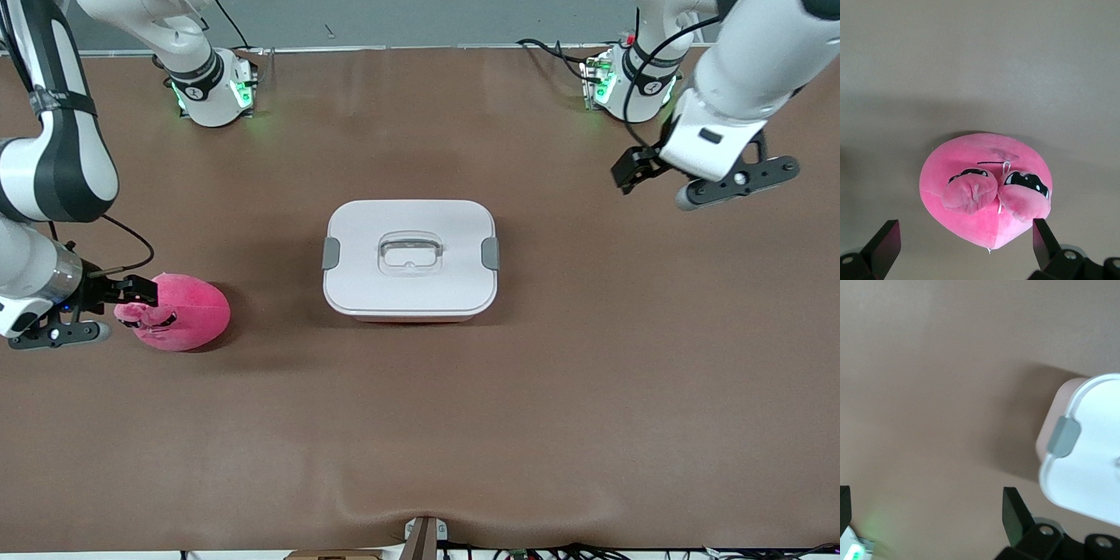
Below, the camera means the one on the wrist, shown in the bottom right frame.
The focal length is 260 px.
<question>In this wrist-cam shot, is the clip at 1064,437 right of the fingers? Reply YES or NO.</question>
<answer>YES</answer>
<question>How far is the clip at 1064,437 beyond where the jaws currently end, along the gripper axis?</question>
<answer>24 centimeters</answer>
